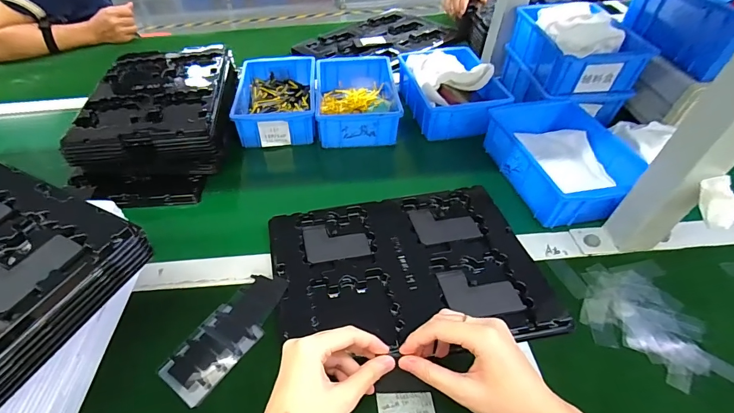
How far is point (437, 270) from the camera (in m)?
0.43
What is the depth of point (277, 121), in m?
0.67
